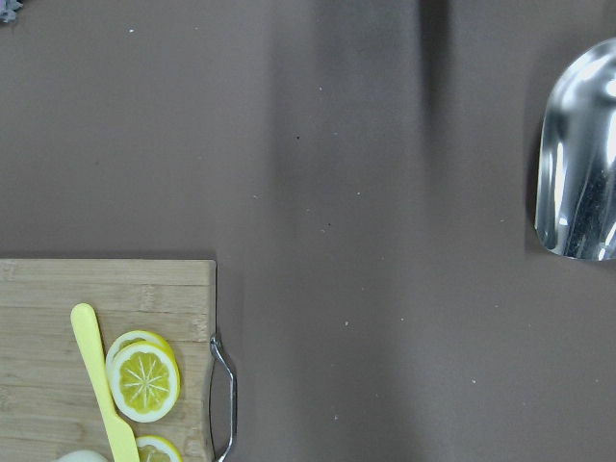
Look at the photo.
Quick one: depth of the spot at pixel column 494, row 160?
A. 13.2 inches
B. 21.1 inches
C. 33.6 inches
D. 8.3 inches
A
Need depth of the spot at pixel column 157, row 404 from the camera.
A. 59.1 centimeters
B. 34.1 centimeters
B
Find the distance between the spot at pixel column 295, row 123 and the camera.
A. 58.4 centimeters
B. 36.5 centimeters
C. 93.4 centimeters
B
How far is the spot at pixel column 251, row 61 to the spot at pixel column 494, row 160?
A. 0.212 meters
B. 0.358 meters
A
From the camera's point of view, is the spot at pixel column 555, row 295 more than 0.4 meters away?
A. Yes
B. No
B
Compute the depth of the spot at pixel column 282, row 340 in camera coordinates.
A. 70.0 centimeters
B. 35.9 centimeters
B
